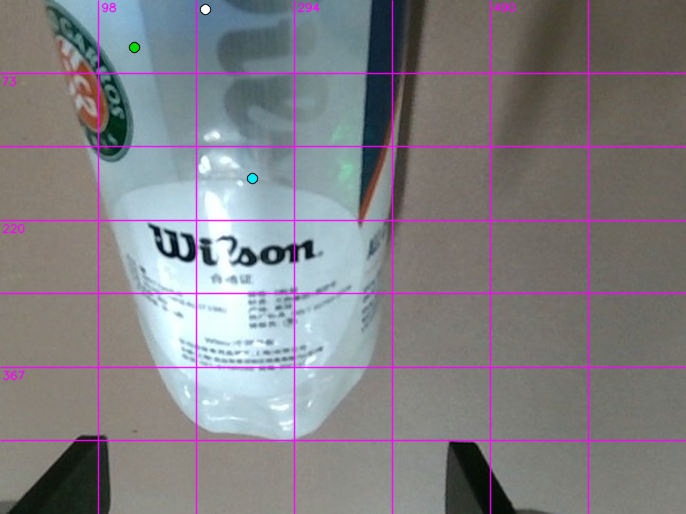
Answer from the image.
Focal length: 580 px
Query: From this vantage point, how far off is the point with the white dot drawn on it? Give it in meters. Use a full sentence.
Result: The depth of the point with the white dot drawn on it is 0.087 meters.
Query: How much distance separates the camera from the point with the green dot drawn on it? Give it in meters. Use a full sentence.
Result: In camera coordinates, the point with the green dot drawn on it has a depth of 0.092 meters.
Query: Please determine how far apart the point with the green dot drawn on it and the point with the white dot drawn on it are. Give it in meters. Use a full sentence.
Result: The estimated distance from the point with the white dot drawn on it to the point with the green dot drawn on it is 0.015 meters.
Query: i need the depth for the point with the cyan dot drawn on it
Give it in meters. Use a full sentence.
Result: From the viewpoint of this photo, the point with the cyan dot drawn on it is 0.107 meters away.
